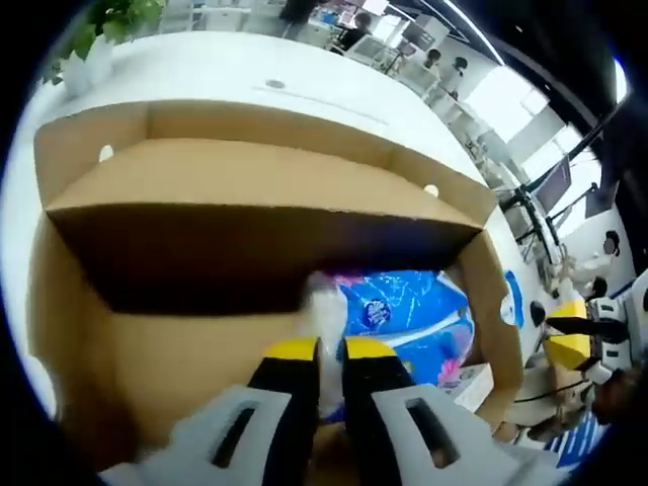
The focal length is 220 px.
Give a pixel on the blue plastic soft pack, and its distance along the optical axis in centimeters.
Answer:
(410,319), 12.6 centimeters

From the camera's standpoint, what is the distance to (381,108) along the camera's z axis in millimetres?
427

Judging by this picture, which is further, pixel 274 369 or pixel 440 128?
pixel 440 128

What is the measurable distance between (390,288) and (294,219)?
0.080 m

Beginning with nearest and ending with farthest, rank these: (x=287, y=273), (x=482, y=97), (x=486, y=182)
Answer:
(x=287, y=273), (x=486, y=182), (x=482, y=97)

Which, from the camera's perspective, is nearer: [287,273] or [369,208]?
[369,208]

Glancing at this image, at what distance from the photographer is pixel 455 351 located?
0.123m

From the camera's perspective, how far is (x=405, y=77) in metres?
2.512

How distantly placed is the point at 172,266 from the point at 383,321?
12.1 cm

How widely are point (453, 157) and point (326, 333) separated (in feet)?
1.956

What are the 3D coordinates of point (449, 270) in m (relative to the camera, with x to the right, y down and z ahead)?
(0.111, 0.028, 0.181)

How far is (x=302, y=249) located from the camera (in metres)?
0.106

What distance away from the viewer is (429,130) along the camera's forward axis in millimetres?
529

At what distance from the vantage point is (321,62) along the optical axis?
0.479 meters

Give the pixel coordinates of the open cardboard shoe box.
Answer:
[152, 334]

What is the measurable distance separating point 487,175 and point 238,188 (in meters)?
2.542

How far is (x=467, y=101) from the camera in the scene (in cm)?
310.1

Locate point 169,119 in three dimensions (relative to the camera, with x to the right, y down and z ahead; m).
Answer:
(-0.154, -0.115, 0.133)

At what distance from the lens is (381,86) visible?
0.570m
